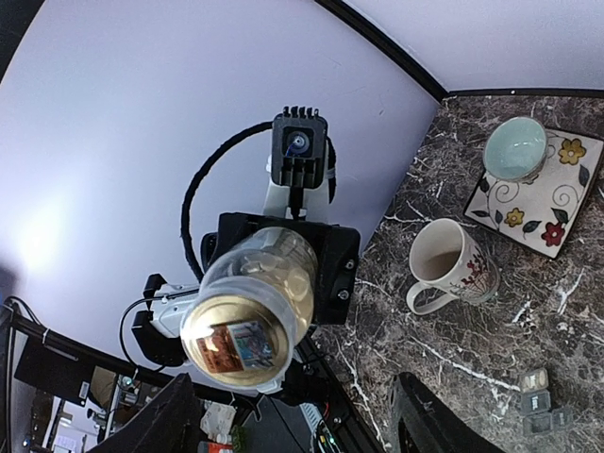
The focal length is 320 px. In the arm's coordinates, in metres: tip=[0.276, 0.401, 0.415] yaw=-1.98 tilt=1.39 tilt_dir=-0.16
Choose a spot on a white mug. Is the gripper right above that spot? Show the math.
White mug: at (458, 271)
Where the gripper would land: (562, 411)
Gap right in the picture ~ -0.034 m
Gap up in the picture ~ 0.198 m
Picture right, in the arm's axes = (cos(yaw), sin(yaw)) = (cos(-1.98), sin(-1.98)) = (-0.398, -0.917)
Picture up, in the arm's axes = (-sin(yaw), cos(yaw)) = (0.917, -0.398)
Move = gap right * picture right + gap up * picture up = -0.034 * (-0.398, -0.917) + 0.198 * (0.917, -0.398) = (0.195, -0.048) m
Target = tip + move = (0.276, 0.401) + (0.195, -0.048) = (0.471, 0.353) m
Length of the move = sqrt(0.195**2 + (-0.048)**2) = 0.201 m
Lined up (within 0.02 m)? 0.201 >= 0.02, so no
